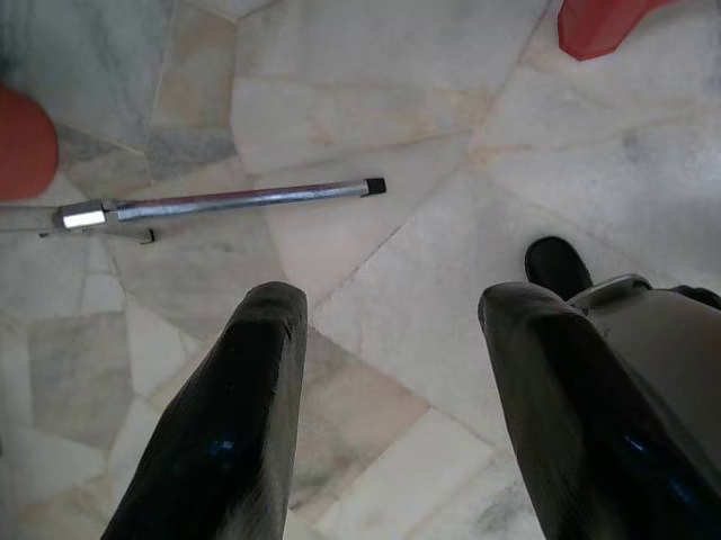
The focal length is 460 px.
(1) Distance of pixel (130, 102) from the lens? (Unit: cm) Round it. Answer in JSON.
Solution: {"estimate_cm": 75}
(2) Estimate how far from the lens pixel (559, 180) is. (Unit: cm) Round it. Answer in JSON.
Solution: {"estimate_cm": 59}
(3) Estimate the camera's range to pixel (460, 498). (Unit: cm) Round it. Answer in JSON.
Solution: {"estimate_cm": 68}
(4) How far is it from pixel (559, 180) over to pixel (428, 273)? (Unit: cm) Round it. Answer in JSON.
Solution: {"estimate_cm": 21}
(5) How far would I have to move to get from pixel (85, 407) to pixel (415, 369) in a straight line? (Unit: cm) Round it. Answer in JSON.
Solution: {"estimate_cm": 65}
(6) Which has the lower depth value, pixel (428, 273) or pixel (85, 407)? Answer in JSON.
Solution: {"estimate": "pixel (428, 273)"}
